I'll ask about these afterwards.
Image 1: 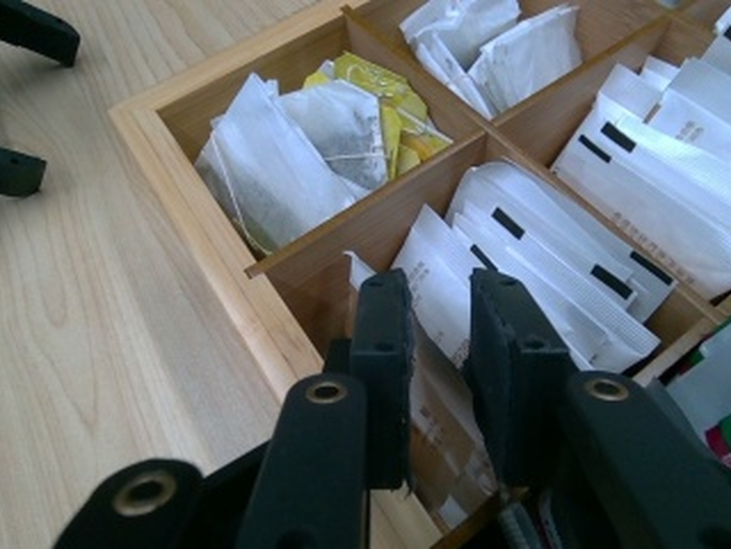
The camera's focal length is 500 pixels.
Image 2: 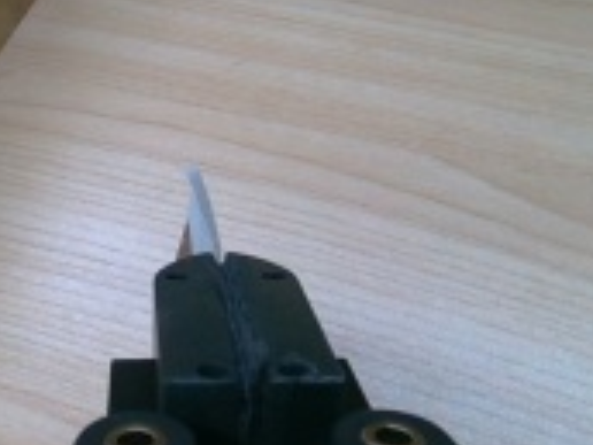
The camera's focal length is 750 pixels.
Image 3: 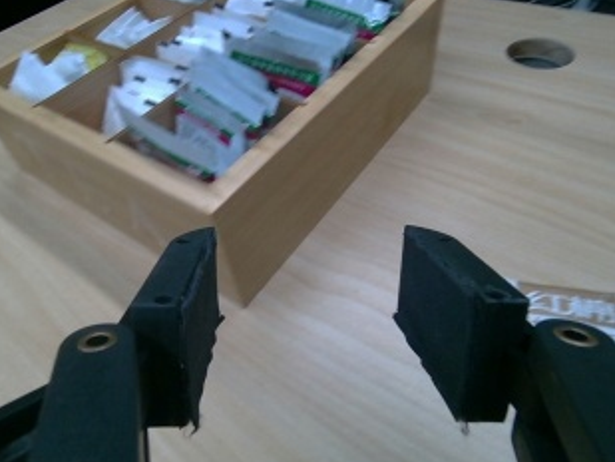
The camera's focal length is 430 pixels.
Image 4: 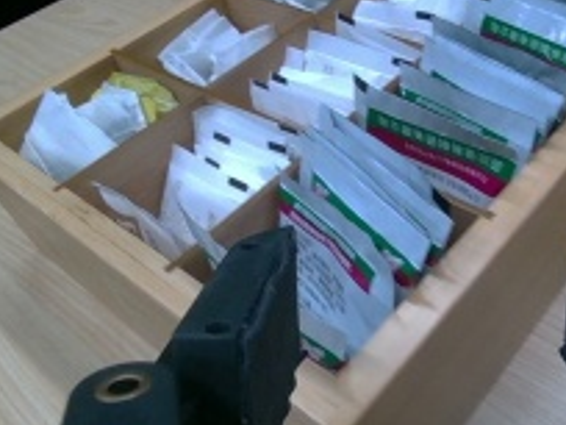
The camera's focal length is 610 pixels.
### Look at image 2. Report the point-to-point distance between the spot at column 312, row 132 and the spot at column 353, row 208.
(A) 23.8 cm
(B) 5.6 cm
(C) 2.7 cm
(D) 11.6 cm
C

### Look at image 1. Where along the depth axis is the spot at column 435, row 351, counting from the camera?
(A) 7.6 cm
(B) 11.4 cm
B

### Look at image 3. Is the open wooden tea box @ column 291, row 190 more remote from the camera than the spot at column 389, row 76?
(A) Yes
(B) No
B

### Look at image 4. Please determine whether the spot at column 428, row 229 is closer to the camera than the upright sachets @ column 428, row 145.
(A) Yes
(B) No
A

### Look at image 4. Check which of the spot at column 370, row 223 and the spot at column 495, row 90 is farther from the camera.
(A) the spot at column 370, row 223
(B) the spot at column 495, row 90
B

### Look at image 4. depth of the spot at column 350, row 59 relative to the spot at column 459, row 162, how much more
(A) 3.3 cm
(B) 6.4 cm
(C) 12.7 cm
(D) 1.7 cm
B

